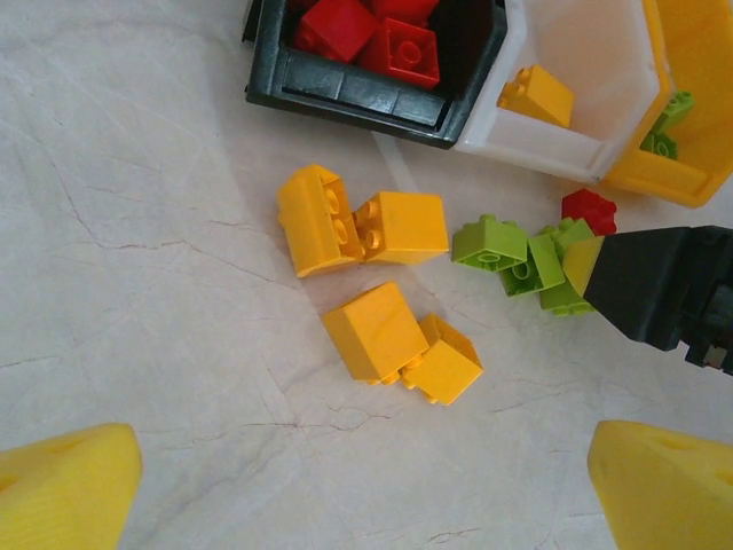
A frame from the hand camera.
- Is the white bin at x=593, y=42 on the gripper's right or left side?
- right
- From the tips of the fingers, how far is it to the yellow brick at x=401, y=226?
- 0.15 m
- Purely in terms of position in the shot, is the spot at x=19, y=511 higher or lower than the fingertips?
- lower
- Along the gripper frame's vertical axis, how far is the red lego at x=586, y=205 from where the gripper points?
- down: 0.02 m
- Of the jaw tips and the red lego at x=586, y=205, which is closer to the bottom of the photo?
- the jaw tips
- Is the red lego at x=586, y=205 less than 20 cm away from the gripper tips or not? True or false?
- false
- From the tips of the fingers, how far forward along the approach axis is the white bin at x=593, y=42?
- 0.28 m
